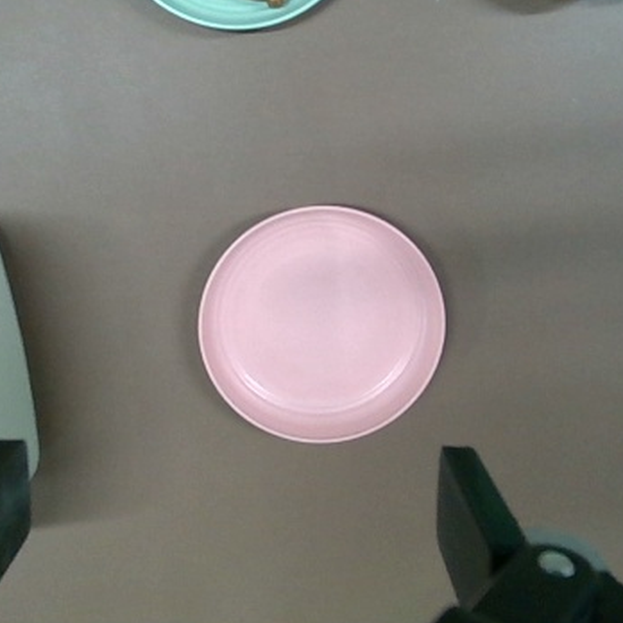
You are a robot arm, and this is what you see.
### how far is the pink plate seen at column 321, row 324 away from the gripper tips
I need it in cm. Number only.
41.8

